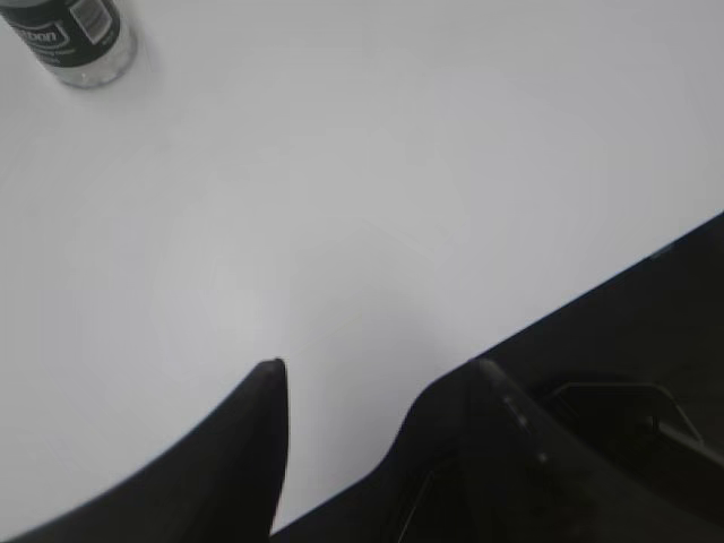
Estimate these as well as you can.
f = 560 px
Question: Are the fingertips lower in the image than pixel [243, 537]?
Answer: no

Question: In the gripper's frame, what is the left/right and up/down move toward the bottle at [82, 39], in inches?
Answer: left: 6.5, up: 2.8

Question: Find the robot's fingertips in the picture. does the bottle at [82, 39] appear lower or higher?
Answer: higher

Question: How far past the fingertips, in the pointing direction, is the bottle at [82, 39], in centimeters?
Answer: 24.2

